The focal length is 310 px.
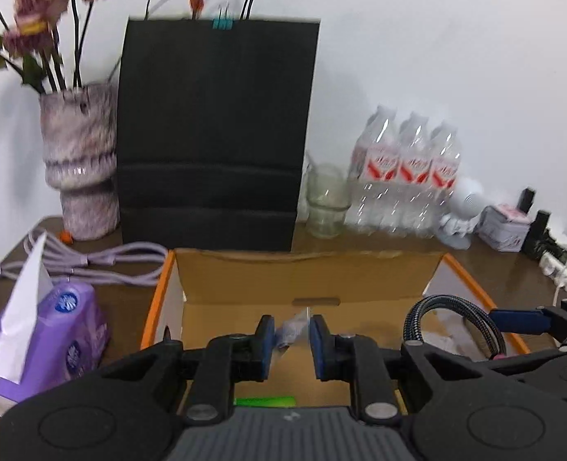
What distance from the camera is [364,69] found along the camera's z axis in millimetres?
436

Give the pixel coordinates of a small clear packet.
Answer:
(290, 329)

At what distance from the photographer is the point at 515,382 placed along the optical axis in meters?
0.054

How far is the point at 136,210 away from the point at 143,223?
21 mm

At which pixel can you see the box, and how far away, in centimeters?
(307,271), 32.9 centimeters

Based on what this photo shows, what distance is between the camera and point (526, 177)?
0.541 m

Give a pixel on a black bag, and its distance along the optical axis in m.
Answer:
(216, 136), 0.365 m

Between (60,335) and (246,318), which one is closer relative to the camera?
(60,335)

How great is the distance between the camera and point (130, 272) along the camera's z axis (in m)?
0.361

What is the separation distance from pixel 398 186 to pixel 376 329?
261mm

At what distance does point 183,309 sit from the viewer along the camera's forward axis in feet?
1.029

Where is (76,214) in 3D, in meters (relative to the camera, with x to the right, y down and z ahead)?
(-0.318, -0.029, 0.394)

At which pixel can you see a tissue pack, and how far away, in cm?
(44, 338), 16.9 cm

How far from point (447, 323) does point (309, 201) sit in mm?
281

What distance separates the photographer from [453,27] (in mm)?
391

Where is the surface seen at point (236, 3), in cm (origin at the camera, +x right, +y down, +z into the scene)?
(-7.3, -34.7, 37.0)

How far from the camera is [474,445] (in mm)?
39

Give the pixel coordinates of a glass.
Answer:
(327, 205)

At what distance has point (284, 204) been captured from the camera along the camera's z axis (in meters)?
0.413

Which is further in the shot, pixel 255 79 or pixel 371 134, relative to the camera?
pixel 371 134

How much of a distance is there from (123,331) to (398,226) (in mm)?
473

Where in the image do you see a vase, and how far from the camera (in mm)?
[79,156], 346 mm
